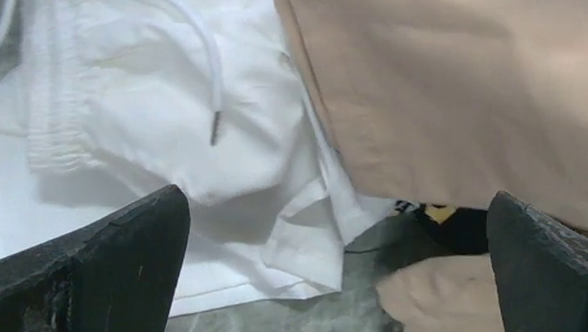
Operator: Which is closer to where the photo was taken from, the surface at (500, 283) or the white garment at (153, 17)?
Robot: The surface at (500, 283).
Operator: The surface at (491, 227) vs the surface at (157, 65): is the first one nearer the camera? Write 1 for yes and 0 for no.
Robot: 1
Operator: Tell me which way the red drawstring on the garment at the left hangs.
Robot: The drawstring is white, not red, and it hangs downward.
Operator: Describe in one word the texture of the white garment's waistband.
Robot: Gathered
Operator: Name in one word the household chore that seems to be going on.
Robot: Laundry
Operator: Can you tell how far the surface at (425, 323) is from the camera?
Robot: Close to 36.1 centimetres.
